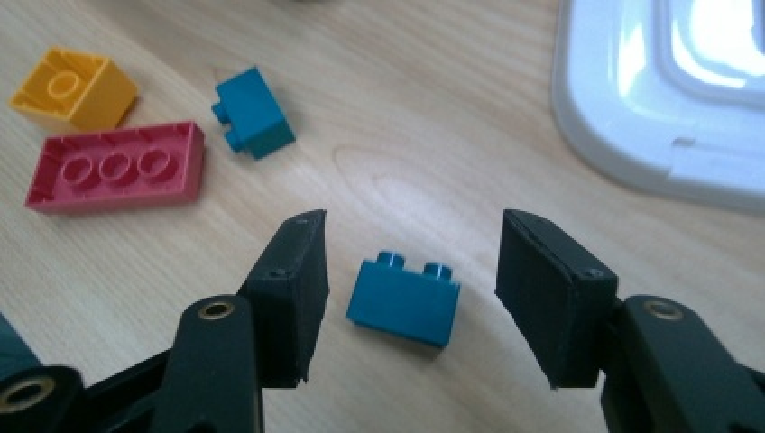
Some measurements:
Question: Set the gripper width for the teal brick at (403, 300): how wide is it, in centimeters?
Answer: roughly 2.0 cm

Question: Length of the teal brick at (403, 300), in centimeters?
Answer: roughly 3.3 cm

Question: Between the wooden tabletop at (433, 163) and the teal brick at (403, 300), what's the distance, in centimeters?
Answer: roughly 5.7 cm

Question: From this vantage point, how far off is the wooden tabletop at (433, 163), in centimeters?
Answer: roughly 15.3 cm

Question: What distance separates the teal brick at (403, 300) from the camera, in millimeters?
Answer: roughly 124 mm

